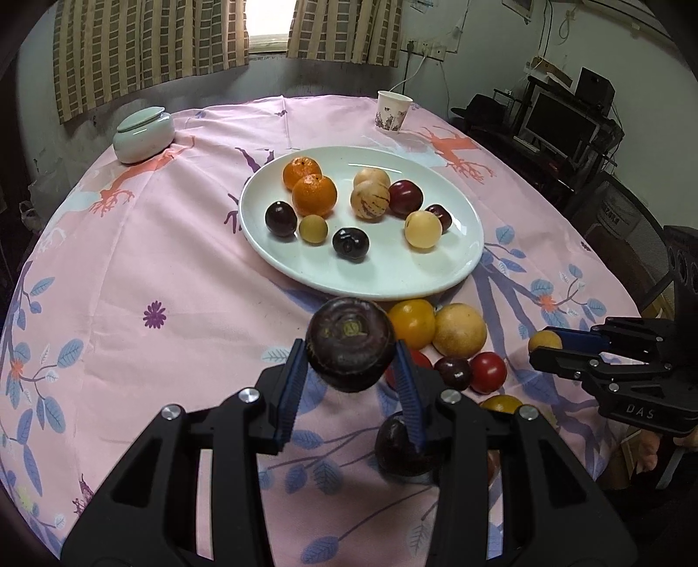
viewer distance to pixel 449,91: 110 cm
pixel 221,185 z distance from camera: 30 cm
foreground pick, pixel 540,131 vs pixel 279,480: pixel 279,480
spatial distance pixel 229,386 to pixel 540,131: 172 cm
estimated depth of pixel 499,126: 102 cm
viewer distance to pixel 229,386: 16 cm
